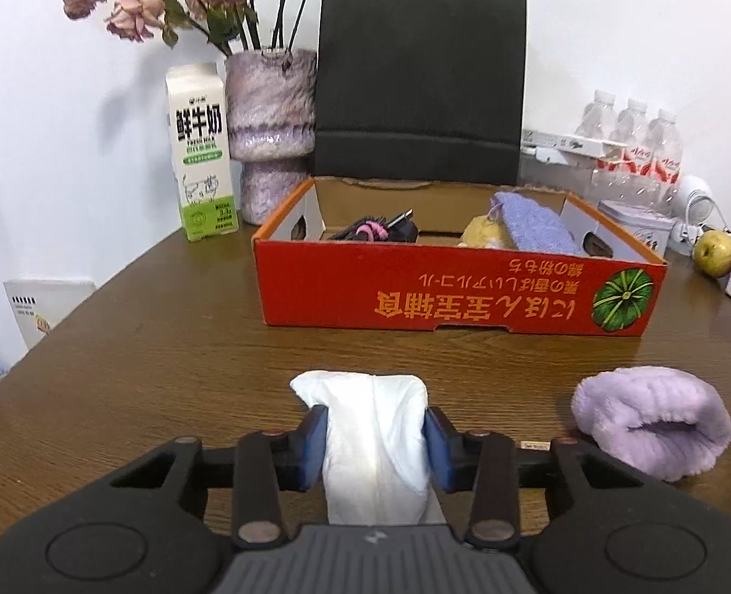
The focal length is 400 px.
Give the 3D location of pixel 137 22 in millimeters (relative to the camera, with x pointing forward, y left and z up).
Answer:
(310, 253, 307)

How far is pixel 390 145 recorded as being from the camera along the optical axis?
18.28 inches

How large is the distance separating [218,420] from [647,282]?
0.327 m

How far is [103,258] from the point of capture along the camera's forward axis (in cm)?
71.8

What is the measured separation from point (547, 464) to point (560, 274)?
20.8 centimetres

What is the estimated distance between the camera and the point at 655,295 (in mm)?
267

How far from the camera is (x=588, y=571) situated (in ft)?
0.136

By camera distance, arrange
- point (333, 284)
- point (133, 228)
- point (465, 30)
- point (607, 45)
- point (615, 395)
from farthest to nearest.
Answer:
point (133, 228) > point (607, 45) > point (465, 30) > point (333, 284) > point (615, 395)

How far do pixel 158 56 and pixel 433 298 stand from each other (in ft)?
2.064

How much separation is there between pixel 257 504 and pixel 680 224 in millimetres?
716

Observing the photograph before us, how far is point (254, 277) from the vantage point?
38.7 cm

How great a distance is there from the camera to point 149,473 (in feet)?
0.252

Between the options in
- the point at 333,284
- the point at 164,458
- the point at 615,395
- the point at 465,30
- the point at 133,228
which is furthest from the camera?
the point at 133,228

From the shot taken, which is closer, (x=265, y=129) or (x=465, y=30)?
(x=465, y=30)

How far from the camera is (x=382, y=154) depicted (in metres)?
0.470

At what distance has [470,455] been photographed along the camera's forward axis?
96mm

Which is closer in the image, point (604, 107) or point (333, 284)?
point (333, 284)

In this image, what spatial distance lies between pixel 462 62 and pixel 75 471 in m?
0.527

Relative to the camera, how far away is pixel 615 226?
339mm

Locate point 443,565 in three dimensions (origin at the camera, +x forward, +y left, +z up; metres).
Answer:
(0.049, -0.011, -0.040)

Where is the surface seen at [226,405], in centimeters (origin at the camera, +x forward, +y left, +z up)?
(22.7, 8.6, -6.5)

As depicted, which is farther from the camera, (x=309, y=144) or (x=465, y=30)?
(x=309, y=144)

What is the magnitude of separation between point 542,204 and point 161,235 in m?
0.646
